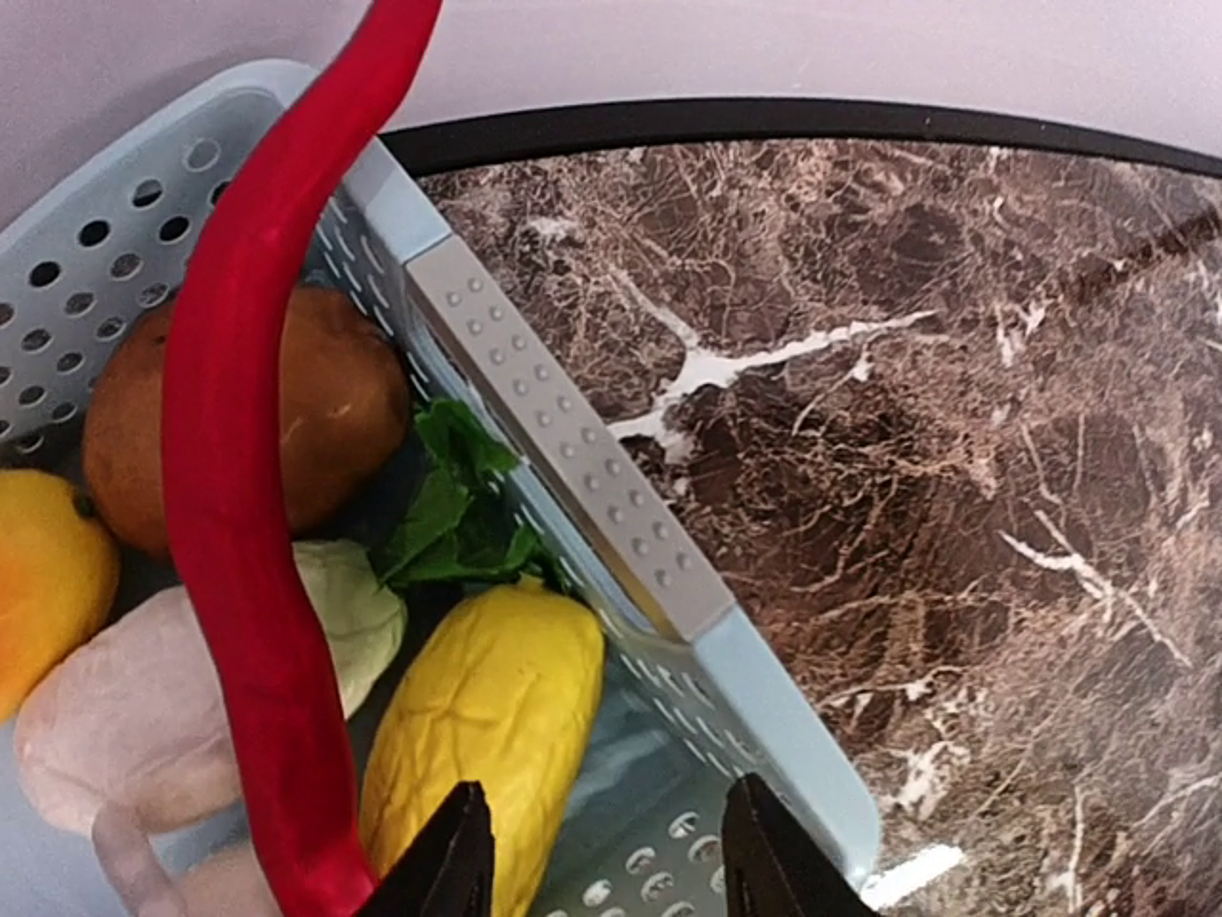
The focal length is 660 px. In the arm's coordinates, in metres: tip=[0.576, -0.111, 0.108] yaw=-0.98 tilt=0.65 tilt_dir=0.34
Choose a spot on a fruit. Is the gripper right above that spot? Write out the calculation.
Fruit: pixel (493, 707)
Going straight down, the gripper lands at: (573, 751)
Offset right in the image: about -0.017 m
Offset up in the image: about 0.010 m
Image right, in the arm's axes = (cos(yaw), sin(yaw)) = (cos(-0.98), sin(-0.98)) = (0.557, -0.830)
Image up, in the arm's axes = (-sin(yaw), cos(yaw)) = (0.830, 0.557)
Move = offset right * image right + offset up * image up = -0.017 * (0.557, -0.830) + 0.010 * (0.830, 0.557) = (-0.001, 0.020) m
Goal = tip + move = (0.576, -0.111) + (-0.001, 0.020) = (0.575, -0.091) m
Distance to move = sqrt((-0.001)^2 + 0.020^2) = 0.02002 m
Lined up (within 0.02 m)? 0.02002 >= 0.02, so no
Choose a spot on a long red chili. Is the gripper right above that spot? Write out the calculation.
Long red chili: pixel (231, 543)
Going straight down, the gripper lands at: (573, 751)
Offset right in the image: about -0.058 m
Offset up in the image: about 0.040 m
Image right, in the arm's axes = (cos(yaw), sin(yaw)) = (cos(-0.98), sin(-0.98)) = (0.557, -0.830)
Image up, in the arm's axes = (-sin(yaw), cos(yaw)) = (0.830, 0.557)
Move = offset right * image right + offset up * image up = -0.058 * (0.557, -0.830) + 0.040 * (0.830, 0.557) = (0.001, 0.070) m
Goal = tip + move = (0.576, -0.111) + (0.001, 0.070) = (0.577, -0.041) m
Distance to move = sqrt(0.001^2 + 0.070^2) = 0.070 m
Lined up (within 0.02 m)? 0.070 >= 0.02, so no
